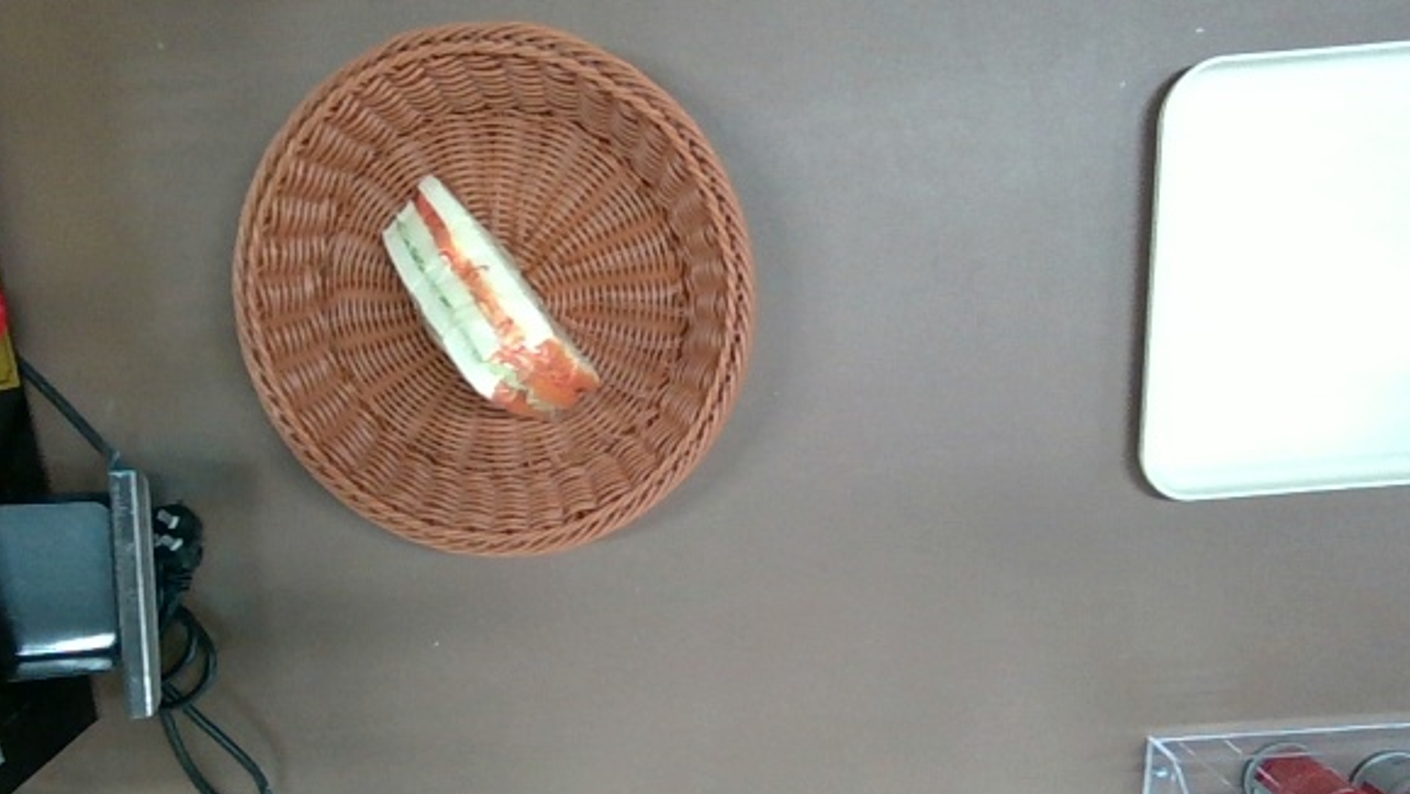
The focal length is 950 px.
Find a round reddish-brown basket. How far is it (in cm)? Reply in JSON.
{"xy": [631, 393], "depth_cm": 58.1}
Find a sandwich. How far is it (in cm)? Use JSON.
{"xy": [488, 298], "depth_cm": 49.1}
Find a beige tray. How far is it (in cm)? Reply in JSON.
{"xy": [1289, 271], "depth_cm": 57.4}
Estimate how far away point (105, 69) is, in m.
0.55
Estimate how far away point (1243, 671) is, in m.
0.64
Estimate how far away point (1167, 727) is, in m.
0.65
